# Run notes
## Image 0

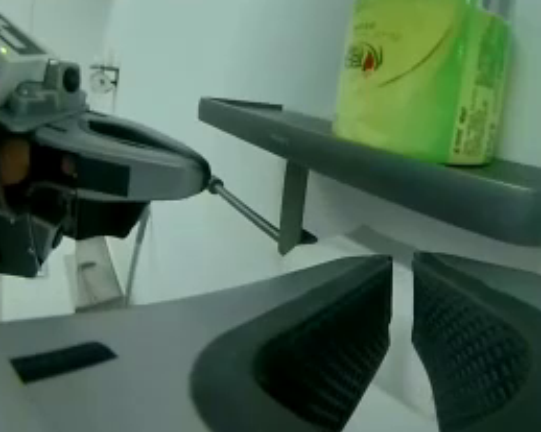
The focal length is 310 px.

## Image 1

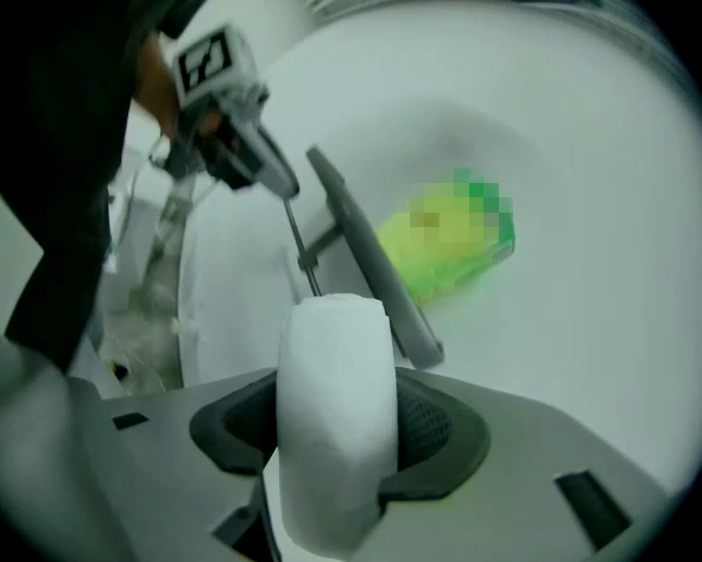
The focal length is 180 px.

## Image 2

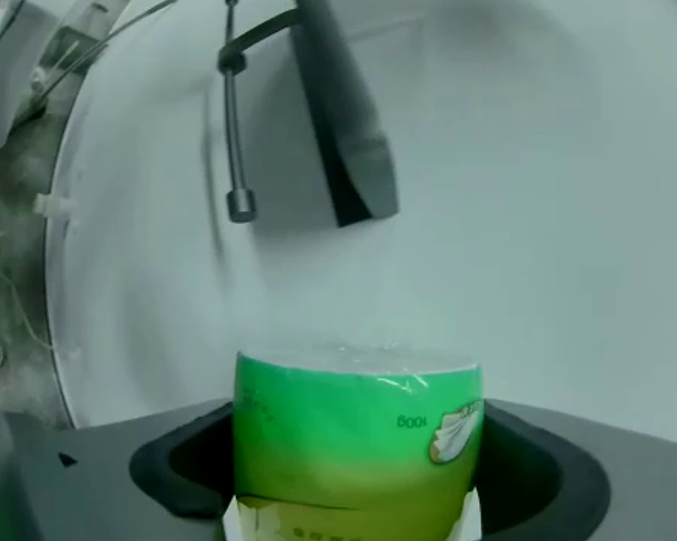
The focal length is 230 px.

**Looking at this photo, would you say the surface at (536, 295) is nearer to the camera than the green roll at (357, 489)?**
No.

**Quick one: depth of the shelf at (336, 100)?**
~8.9 cm.

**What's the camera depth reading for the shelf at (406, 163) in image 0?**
~11.3 cm.

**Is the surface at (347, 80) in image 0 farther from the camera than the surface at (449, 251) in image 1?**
Yes.

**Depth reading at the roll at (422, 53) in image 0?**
~10.8 cm.

